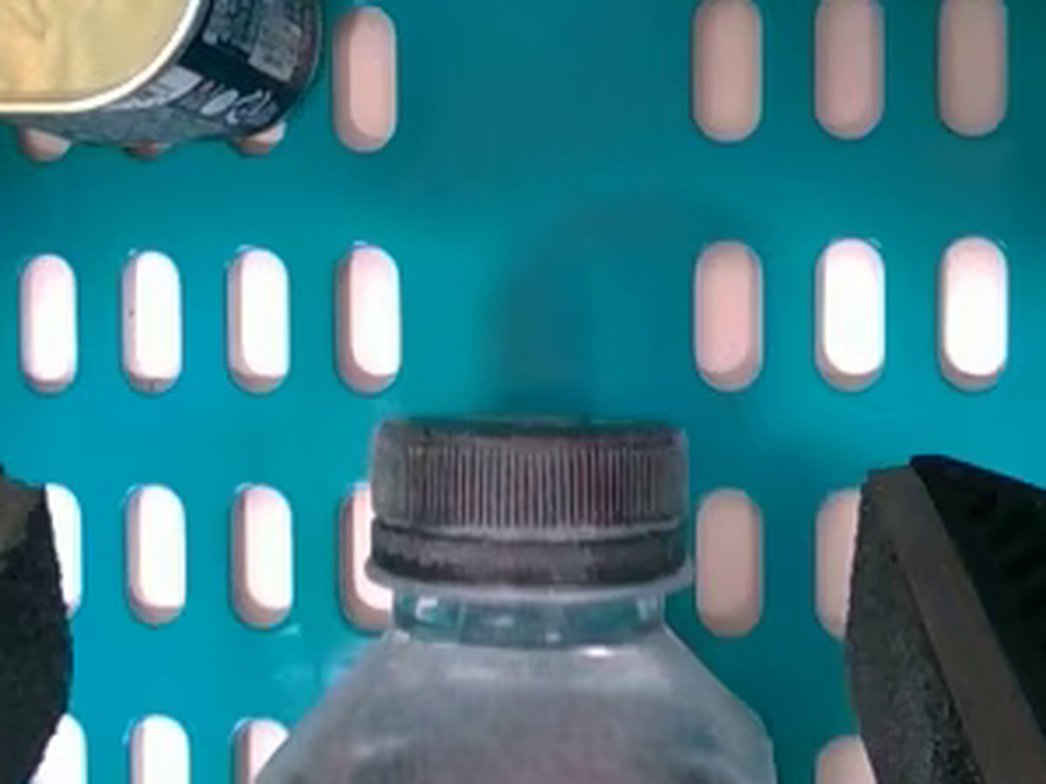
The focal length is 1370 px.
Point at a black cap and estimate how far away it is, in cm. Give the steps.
Location: (536, 505)
Opposite edges: (376, 505), (683, 505)
Span in pixels = 683 - 376 = 307 px
True span ≈ 3.8 cm
Distance = focal length · true span / span in pixels = 1370 · 3.8 / 307 = 17.0 cm
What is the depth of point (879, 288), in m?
0.207
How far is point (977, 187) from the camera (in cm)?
20.4
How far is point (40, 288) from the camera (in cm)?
22.1
